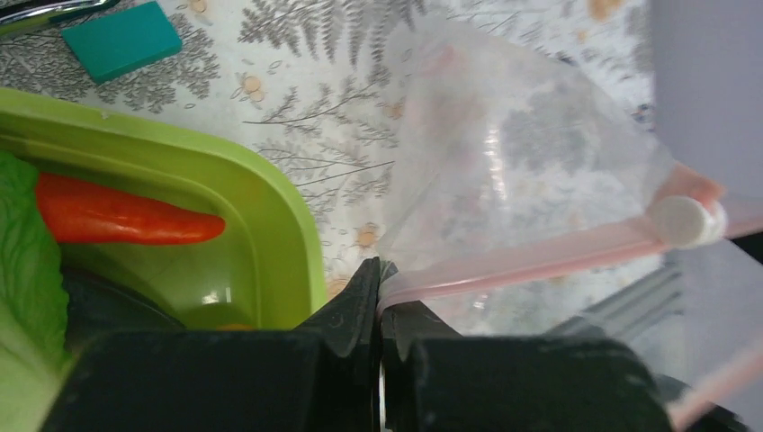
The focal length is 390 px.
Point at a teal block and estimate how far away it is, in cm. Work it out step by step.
Position in the image: (122, 40)
Edges: (77, 58), (171, 25)
Apparent span = √((171 - 77)² + (58 - 25)²) = 100 px
Physical span ≈ 5.0 cm
Distance = focal length × physical span / apparent span = 390 × 5.0 / 100 = 19.5 cm
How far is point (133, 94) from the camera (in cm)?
21.8
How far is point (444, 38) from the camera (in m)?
0.329
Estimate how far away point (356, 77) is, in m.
0.289
